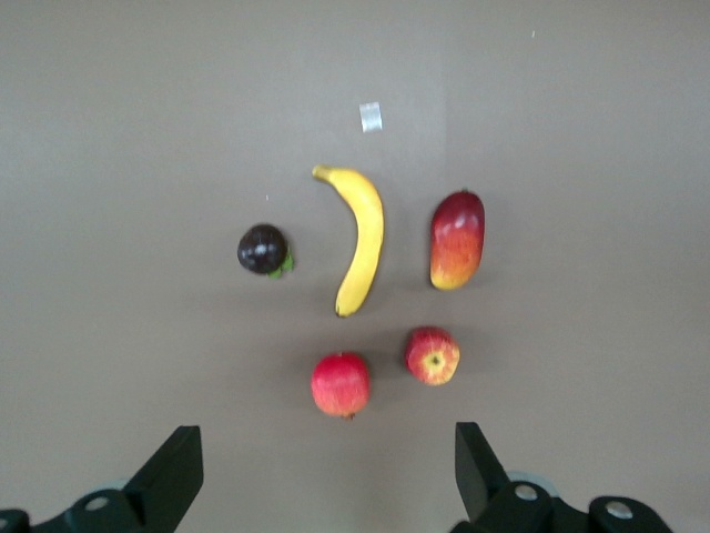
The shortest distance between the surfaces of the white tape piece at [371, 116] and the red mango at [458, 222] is 0.115m.
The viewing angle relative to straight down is 10°.
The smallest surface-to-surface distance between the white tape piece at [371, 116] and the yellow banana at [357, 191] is 0.051m.
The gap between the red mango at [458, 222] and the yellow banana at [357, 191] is 0.058m.
